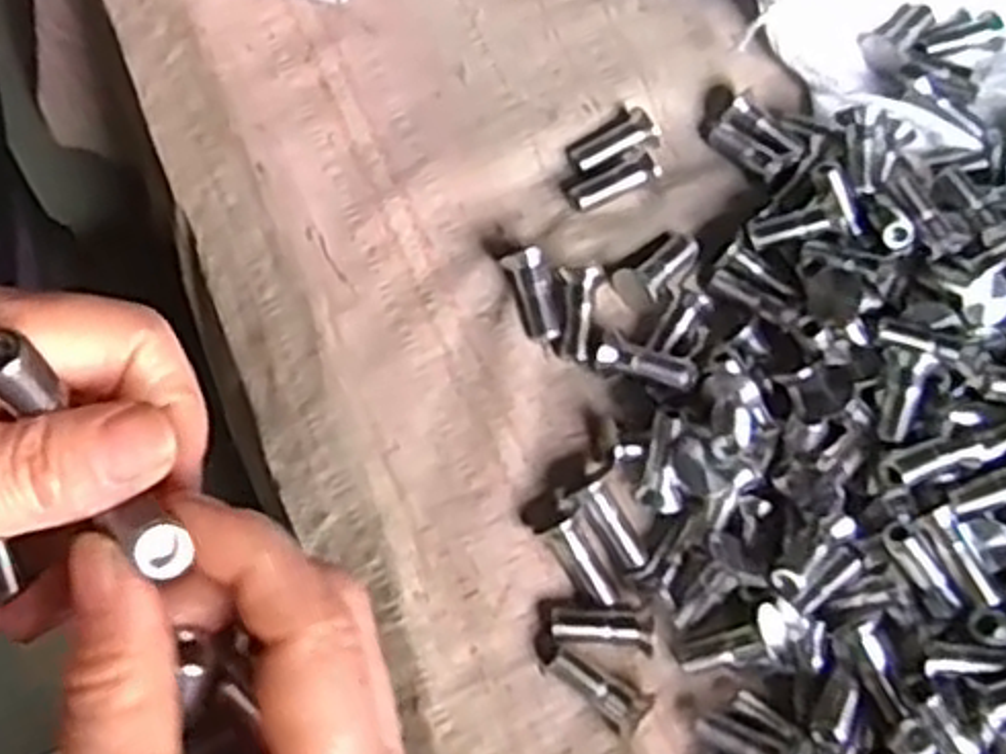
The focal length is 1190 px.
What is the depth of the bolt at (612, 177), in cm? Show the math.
Endpoints: (567, 202), (657, 162)
Real size ≈ 4.0 cm
Apparent size = √((657 − 567)² + (202 − 162)²) = 98 px
Distance = focal length × real size ÷ apparent size = 1190 × 4.0 ÷ 98 = 48.6 cm
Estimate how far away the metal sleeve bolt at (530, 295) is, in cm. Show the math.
Endpoints: (518, 248), (555, 342)
Real size ≈ 3.9 cm
Apparent size = √((555 − 518)² + (342 − 248)²) = 101 px
Distance = focal length × real size ÷ apparent size = 1190 × 3.9 ÷ 101 = 46.0 cm
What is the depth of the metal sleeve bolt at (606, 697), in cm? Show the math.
Endpoints: (549, 658), (643, 721)
Real size ≈ 3.8 cm
Apparent size = √((643 − 549)² + (721 − 658)²) = 113 px
Distance = focal length × real size ÷ apparent size = 1190 × 3.8 ÷ 113 = 40.0 cm
